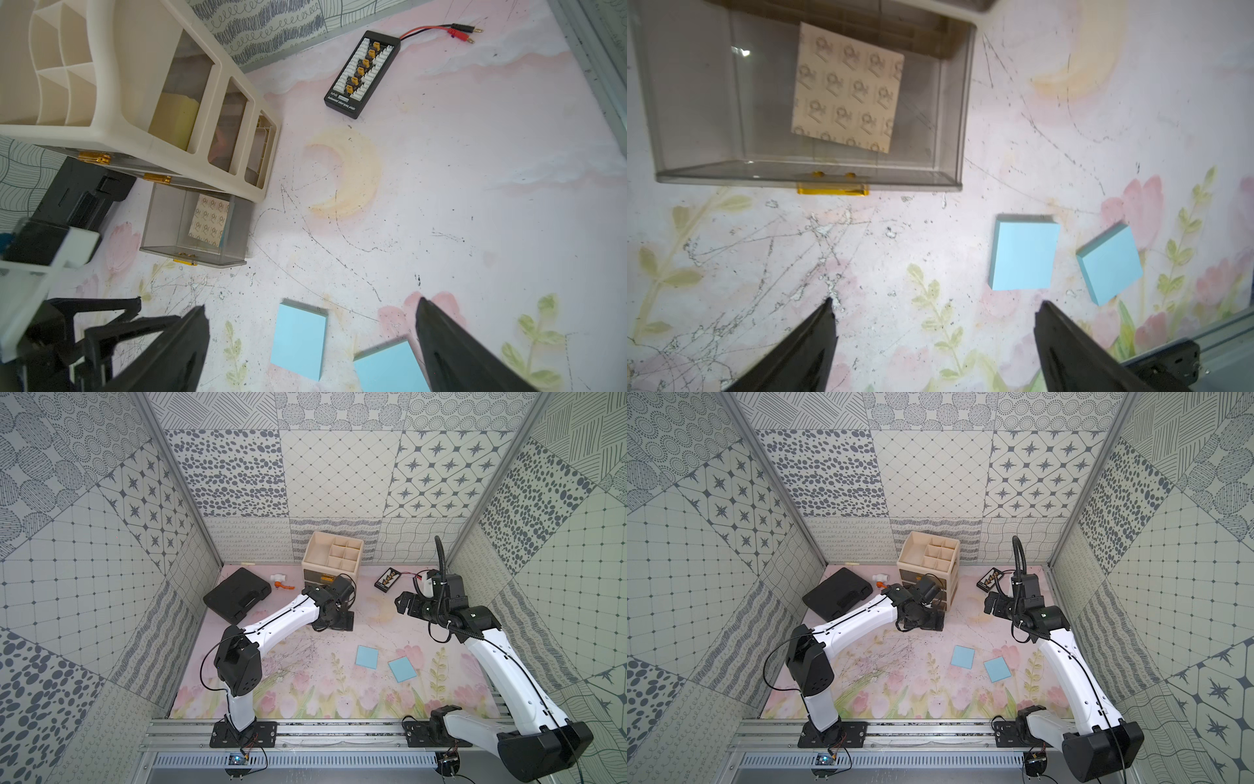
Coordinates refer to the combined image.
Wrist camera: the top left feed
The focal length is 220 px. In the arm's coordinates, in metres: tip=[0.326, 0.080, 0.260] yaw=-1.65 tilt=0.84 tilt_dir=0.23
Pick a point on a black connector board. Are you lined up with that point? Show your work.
Black connector board: at (363, 73)
Spot straight below the gripper: (364, 285)
Gap right in the image ≈ 0.021 m
Gap up in the image ≈ 0.320 m
Image right, in the arm's axes = (cos(yaw), sin(yaw)) = (cos(-1.65), sin(-1.65)) = (-0.079, -0.997)
Image up, in the arm's axes = (-sin(yaw), cos(yaw)) = (0.997, -0.079)
Move = gap right × image right + gap up × image up = 0.021 × (-0.079, -0.997) + 0.320 × (0.997, -0.079) = (0.317, -0.046) m
New position = tip + move = (0.326, 0.080) + (0.317, -0.046) = (0.643, 0.034) m
Distance to move = √(0.317² + (-0.046)²) = 0.320 m
Lined up (within 0.02 m)? 0.320 ≥ 0.02, so no
